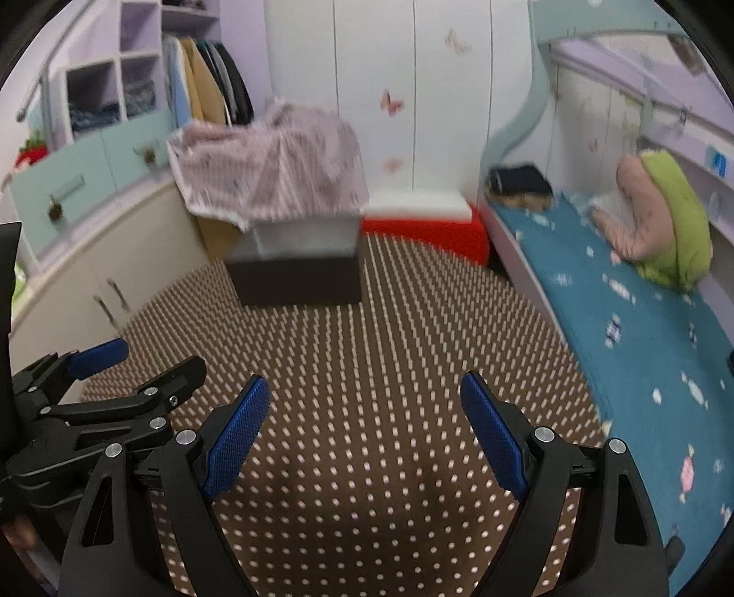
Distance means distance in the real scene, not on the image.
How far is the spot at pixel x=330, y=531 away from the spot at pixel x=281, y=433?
roughly 8.5 centimetres
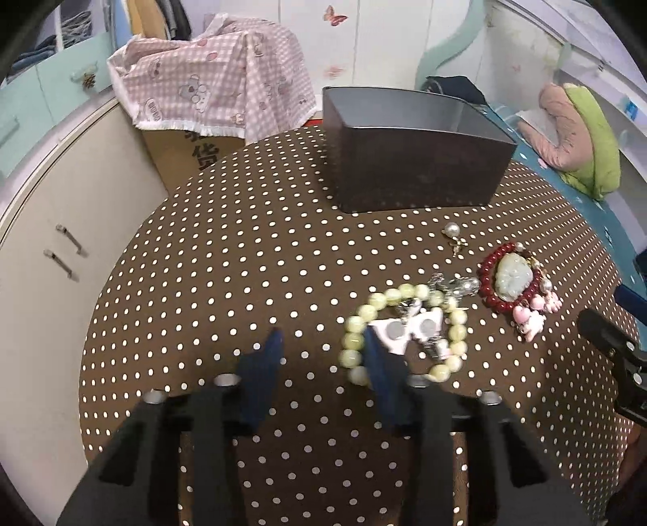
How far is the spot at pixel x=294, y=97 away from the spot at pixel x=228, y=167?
roughly 95.8 centimetres
